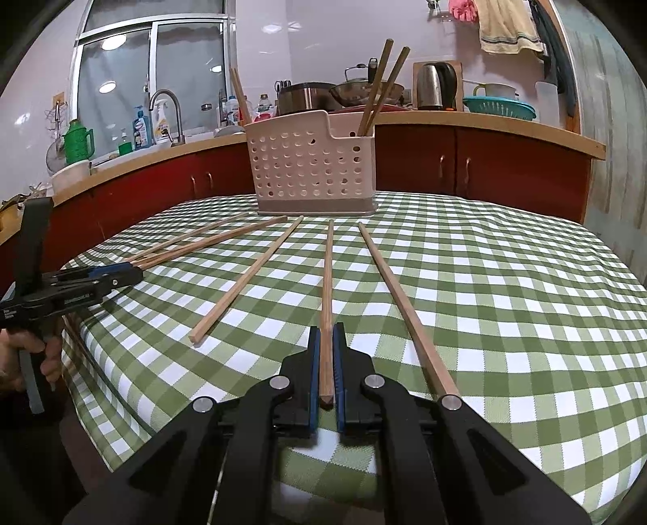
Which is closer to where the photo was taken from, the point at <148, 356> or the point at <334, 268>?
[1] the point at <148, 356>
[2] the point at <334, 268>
1
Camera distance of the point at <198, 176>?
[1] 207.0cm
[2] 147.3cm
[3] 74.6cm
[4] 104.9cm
3
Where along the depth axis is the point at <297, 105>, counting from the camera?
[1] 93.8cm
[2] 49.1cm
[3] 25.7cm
1
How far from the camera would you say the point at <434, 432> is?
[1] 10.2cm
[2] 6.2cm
2
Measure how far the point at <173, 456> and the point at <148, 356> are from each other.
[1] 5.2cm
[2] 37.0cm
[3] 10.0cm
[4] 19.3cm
3
